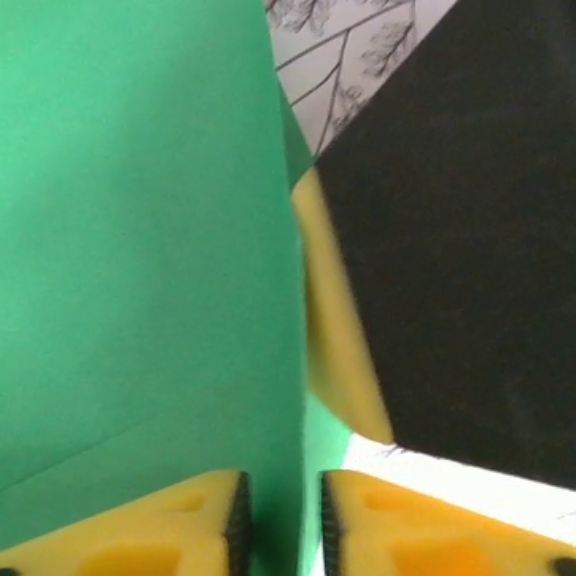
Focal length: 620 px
In this image, is the paper near (29,175) less than 4 centimetres from the tips of the fingers?
Answer:
Nope
